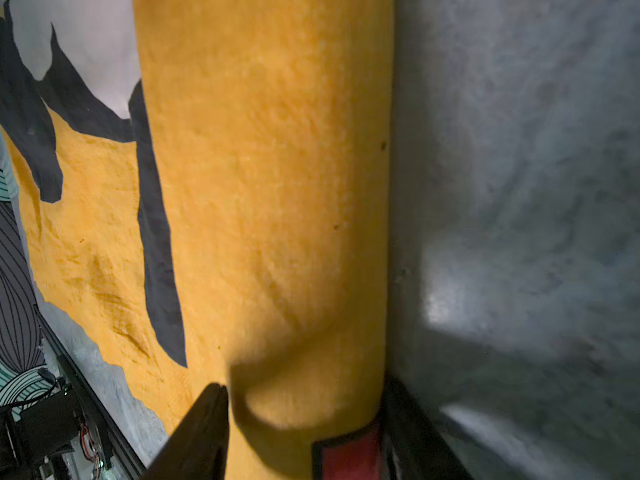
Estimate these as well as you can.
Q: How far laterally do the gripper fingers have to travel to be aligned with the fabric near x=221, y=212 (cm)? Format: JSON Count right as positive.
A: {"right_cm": -2}
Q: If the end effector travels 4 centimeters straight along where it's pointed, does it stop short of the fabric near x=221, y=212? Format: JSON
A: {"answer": false}
